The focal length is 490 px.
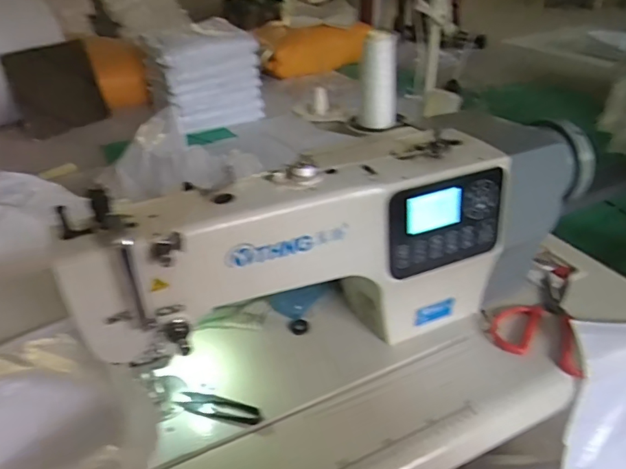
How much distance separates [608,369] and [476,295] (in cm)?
17.0

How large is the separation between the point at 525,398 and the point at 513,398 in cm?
1.3

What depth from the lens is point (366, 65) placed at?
0.909 meters

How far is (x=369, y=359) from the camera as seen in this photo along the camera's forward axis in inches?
23.76

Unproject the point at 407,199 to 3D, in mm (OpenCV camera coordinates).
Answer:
(96, -36, 499)

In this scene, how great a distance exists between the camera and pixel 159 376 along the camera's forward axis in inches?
22.08

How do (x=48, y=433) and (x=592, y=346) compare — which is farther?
(x=592, y=346)

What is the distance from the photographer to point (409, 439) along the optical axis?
19.88 inches

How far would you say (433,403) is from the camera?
1.752ft

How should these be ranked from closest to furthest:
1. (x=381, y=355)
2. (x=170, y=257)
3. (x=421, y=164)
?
1. (x=170, y=257)
2. (x=421, y=164)
3. (x=381, y=355)

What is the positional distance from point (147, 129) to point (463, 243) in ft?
6.189

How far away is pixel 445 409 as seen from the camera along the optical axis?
52.9 cm

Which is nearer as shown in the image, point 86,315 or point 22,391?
point 86,315

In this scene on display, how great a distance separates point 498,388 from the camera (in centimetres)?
54.5

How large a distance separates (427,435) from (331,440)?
0.100 metres

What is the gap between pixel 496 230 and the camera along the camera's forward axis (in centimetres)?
57.3

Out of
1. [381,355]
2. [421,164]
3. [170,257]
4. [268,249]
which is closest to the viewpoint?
[170,257]

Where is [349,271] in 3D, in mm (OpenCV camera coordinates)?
(38, 39, 517)

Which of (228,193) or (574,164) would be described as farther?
(574,164)

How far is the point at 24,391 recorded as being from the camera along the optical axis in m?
0.522

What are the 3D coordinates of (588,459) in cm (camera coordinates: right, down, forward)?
(32.1, 26.2, 57.3)

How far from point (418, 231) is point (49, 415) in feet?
1.423

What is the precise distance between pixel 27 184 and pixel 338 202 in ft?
5.010
